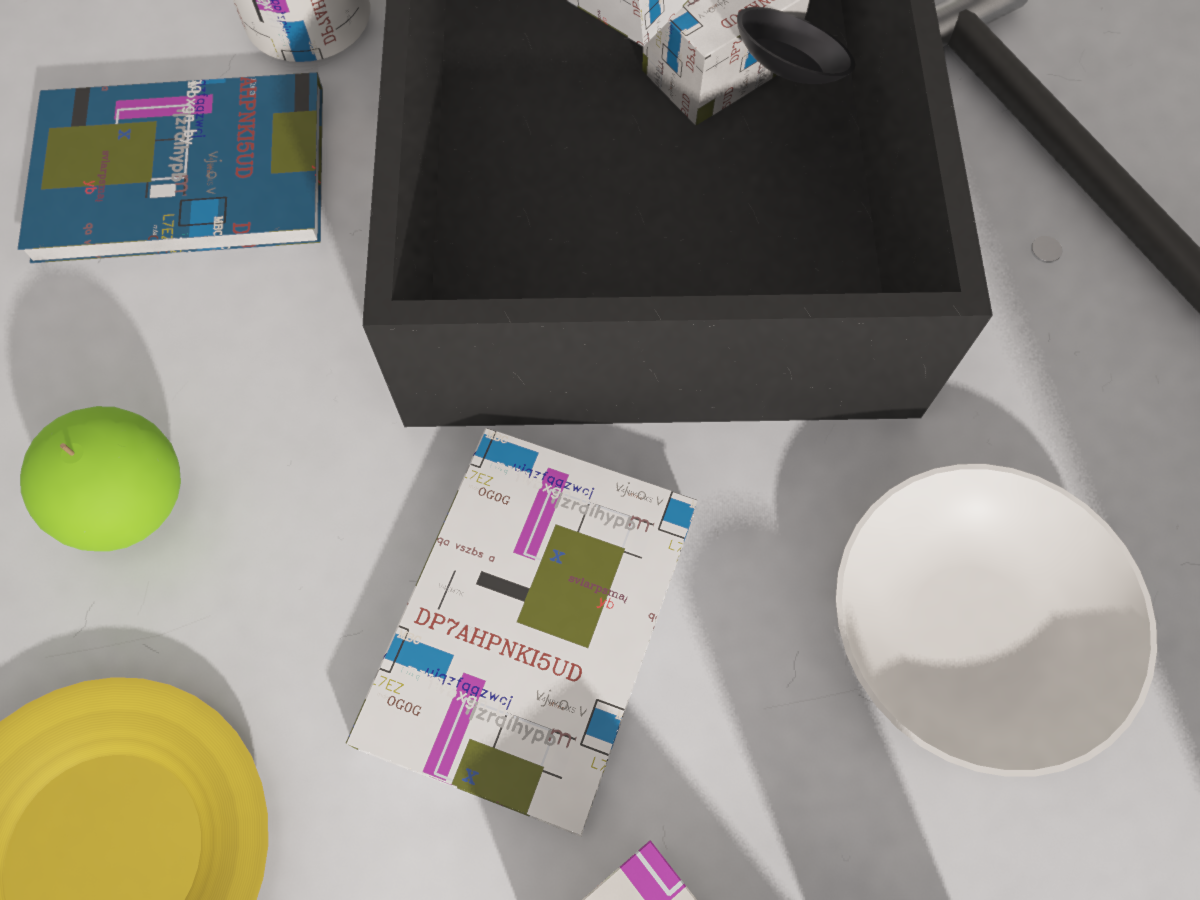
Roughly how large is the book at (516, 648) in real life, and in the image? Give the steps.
Actual size: about 18.0 cm
Edges: (463, 790), (586, 462)
Size in pixels = sqrt((586 - 463)^2 + (790 - 462)^2) = 350 px
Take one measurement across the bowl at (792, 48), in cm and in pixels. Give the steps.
Actual size: about 7.2 cm
Edges: (737, 20), (846, 75)
Size in pixels = sqrt((846 - 737)^2 + (75 - 20)^2) = 122 px
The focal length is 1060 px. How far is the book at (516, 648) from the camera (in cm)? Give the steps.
Distance = focal length * actual size / size in pixels = 1060 * 18.0 / 350 = 54.5 cm
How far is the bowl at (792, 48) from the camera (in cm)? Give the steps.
Distance = focal length * actual size / size in pixels = 1060 * 7.2 / 122 = 62.6 cm
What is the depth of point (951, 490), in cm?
57.2
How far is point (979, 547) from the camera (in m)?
0.581
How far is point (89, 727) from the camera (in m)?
0.536
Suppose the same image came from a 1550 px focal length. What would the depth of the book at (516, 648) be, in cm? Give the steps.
Distance = focal length * actual size / size in pixels = 1550 * 18.0 / 350 = 79.7 cm
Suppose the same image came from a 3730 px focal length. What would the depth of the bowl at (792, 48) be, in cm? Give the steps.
Distance = focal length * actual size / size in pixels = 3730 * 7.2 / 122 = 220.1 cm
